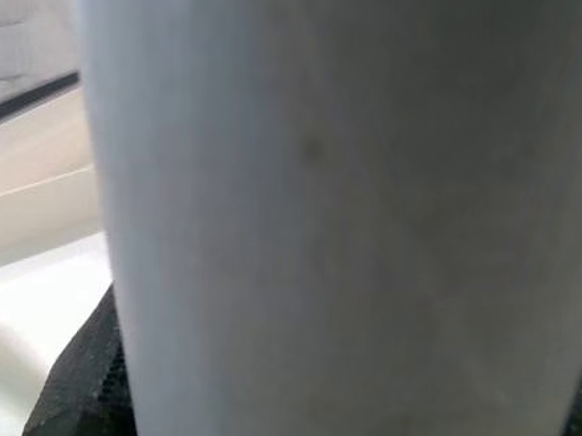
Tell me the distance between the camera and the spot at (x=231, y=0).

Around 4.3cm

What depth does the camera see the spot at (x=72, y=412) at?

Around 6.1cm

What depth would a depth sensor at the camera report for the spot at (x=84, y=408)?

Around 6.1cm

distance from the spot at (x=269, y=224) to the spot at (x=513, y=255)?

Around 2.3cm

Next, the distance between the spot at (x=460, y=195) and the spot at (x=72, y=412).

Around 4.8cm

